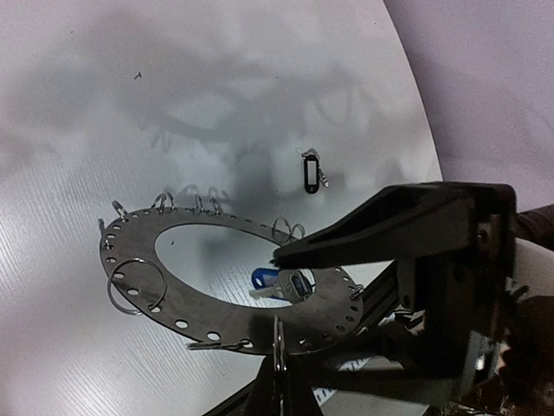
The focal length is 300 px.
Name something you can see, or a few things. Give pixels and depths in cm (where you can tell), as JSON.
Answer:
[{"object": "black-headed key", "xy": [311, 172], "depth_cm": 36.7}, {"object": "blue tag", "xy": [269, 279]}, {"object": "keyring", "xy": [157, 299]}]

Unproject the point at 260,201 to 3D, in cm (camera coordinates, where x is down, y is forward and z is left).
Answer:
(-0.9, 33.1, 1.2)

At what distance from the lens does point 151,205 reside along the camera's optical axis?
26.7 centimetres

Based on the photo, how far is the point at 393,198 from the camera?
13.4 centimetres

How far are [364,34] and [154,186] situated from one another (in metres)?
0.43

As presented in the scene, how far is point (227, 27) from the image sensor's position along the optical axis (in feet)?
1.00

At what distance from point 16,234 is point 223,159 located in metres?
0.22

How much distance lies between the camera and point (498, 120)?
45.4 centimetres

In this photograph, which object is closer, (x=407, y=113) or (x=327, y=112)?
(x=327, y=112)

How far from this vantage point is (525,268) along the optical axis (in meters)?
0.10

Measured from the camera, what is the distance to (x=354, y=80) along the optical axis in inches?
16.43

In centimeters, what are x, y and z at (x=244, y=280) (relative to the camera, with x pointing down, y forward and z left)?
(7.8, 32.1, 2.9)

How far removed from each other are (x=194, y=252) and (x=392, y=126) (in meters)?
0.38

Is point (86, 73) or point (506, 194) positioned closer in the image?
point (506, 194)

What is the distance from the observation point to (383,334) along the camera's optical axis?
0.14 m

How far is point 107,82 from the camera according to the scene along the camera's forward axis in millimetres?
239

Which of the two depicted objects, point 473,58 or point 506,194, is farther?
point 473,58

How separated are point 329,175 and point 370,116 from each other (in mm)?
137
